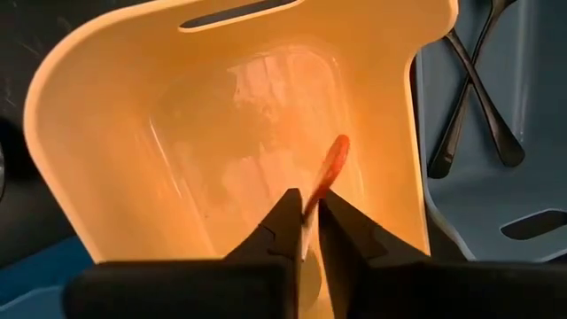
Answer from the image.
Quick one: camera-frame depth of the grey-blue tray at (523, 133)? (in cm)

21.4 cm

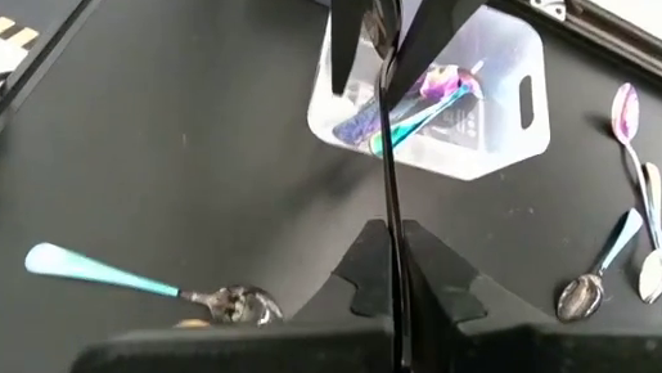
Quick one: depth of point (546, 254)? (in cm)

39.0 cm

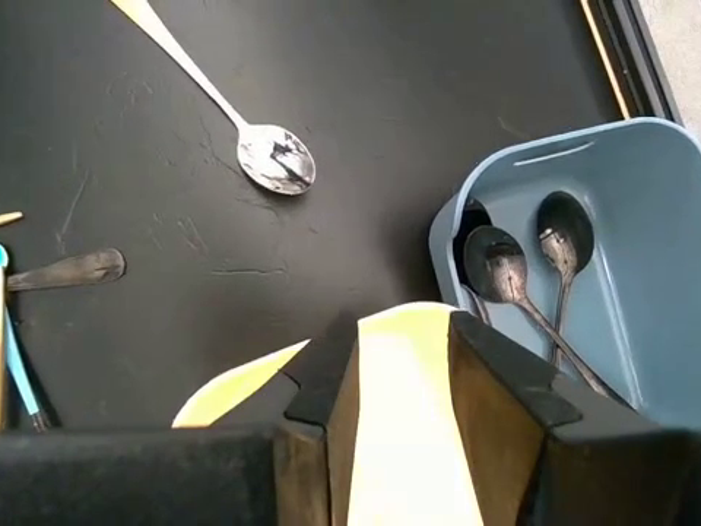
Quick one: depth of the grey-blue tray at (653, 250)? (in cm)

27.5 cm

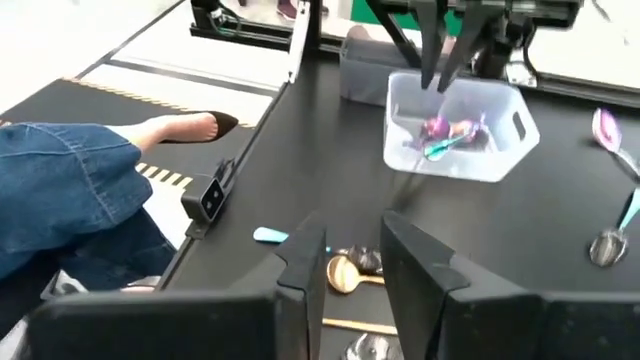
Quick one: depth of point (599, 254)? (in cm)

39.8 cm

